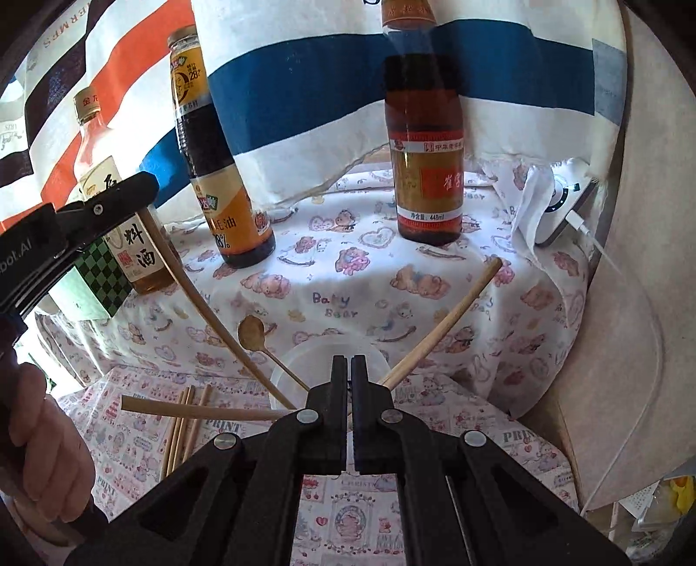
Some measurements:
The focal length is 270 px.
Does the camera see the surface at 357,311 from a shorter distance than the small spoon at 252,333?
No
Does the camera see the counter at 391,278 from a shorter distance than the surface at 182,251?
Yes
Does the camera see the surface at 318,402 from a shorter distance than the surface at 413,124?
Yes
Does the camera see the surface at 406,434 from a shorter distance than the surface at 459,368?
Yes
how far is the surface at 357,311 from the surface at 459,368 in real life
~0.151 m
Give an estimate of the distance between the small spoon at 252,333 and the surface at 318,402.
~0.126 m
